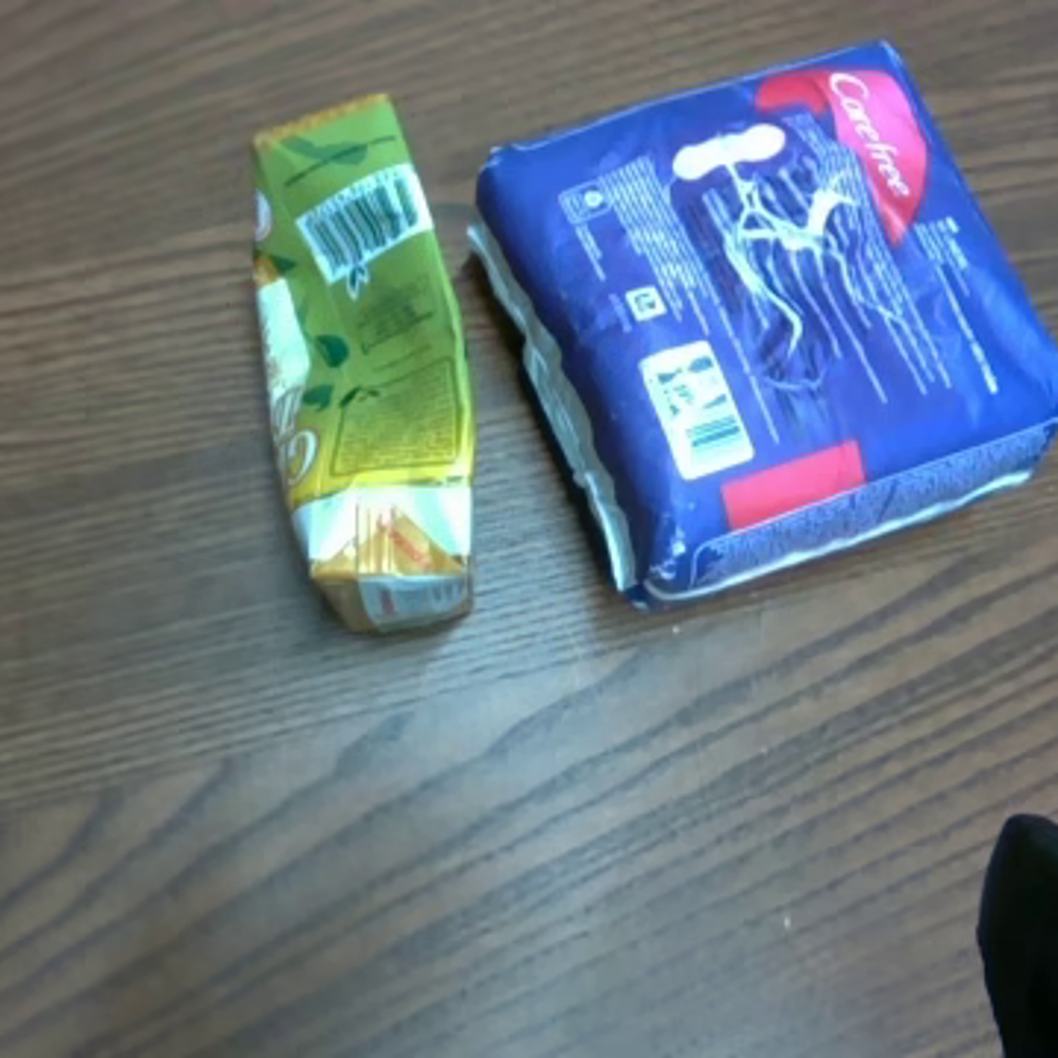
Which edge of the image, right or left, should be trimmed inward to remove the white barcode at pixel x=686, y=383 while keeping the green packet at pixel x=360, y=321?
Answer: right
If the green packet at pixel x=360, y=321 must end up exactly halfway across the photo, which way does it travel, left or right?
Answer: right
